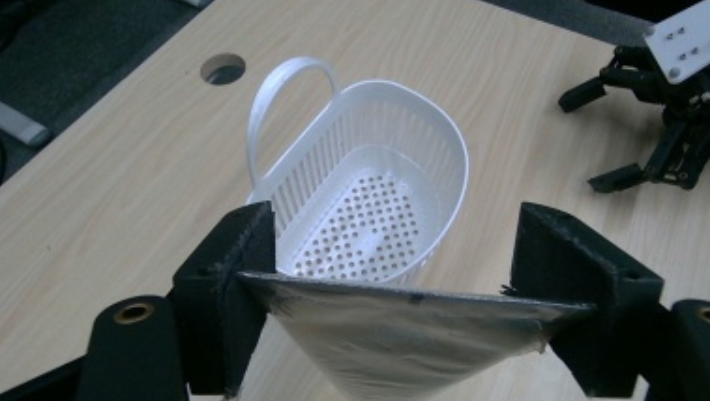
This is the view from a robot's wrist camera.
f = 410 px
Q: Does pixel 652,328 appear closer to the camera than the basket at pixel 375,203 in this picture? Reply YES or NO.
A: YES
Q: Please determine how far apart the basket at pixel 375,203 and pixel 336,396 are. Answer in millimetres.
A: 157 millimetres
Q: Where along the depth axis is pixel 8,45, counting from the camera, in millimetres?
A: 1386 millimetres
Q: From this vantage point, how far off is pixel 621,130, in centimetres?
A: 40.2 centimetres
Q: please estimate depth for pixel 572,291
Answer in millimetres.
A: 80 millimetres
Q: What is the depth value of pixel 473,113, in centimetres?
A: 41.2 centimetres
